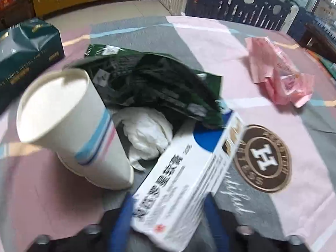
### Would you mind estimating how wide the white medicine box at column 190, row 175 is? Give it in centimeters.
5.3 centimeters.

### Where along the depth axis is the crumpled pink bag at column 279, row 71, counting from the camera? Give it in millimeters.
193 millimeters.

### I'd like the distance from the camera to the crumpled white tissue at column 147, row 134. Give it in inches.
5.3 inches.

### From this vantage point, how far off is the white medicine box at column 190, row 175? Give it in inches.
5.1 inches.

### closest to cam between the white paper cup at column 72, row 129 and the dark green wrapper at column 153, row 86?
The white paper cup.

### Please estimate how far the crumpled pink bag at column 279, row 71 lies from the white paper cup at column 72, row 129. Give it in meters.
0.255 meters.

